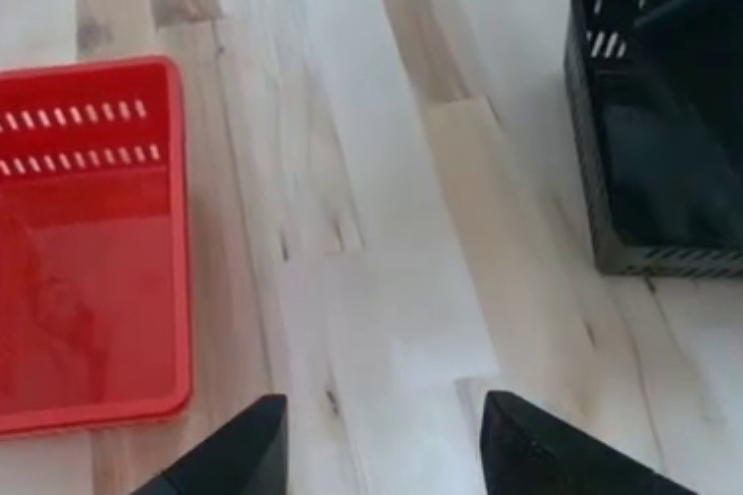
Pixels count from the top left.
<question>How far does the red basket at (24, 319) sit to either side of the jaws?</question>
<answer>left by 141 mm</answer>
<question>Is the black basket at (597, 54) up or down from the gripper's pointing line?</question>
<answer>up</answer>
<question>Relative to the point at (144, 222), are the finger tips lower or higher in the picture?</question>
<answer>lower</answer>
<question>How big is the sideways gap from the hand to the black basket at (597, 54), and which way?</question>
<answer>right by 122 mm</answer>
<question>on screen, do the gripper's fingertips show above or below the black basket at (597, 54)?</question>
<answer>below</answer>
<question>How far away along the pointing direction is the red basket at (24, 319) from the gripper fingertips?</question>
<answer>approximately 169 mm</answer>
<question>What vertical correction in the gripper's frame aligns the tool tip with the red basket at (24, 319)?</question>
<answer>down by 46 mm</answer>
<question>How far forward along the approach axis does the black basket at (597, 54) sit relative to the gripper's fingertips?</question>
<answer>approximately 237 mm</answer>
